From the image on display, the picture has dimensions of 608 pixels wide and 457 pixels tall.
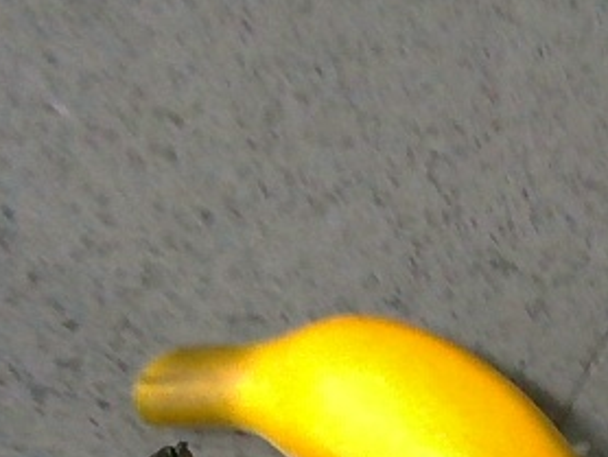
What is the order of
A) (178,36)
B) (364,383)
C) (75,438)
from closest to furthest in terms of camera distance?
(364,383), (75,438), (178,36)

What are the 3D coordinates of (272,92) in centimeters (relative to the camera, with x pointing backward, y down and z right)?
(-23.9, -3.6, -0.8)

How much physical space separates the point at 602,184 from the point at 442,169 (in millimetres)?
39

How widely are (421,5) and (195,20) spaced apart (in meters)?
0.064

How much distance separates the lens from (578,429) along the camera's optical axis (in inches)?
6.89

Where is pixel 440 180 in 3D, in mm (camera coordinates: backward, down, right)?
(-214, -12, 34)

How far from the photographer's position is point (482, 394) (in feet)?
0.496

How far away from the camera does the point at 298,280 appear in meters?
0.208

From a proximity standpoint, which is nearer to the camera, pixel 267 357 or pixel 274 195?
pixel 267 357

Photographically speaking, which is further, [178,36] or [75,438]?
[178,36]

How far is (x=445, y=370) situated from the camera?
0.156 metres

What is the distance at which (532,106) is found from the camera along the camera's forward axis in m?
0.219

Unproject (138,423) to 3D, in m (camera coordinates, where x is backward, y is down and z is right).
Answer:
(-0.199, 0.043, -0.036)

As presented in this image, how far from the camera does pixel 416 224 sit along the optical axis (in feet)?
0.685

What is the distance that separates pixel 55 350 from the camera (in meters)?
0.213

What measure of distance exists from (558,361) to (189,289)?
0.088m

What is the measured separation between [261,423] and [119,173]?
0.091 meters

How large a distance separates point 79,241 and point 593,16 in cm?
14.7

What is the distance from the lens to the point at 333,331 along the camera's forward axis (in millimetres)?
169

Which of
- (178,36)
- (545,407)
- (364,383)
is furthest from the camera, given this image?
(178,36)

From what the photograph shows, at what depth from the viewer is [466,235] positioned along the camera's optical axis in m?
0.204

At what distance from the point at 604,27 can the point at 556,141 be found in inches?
1.58
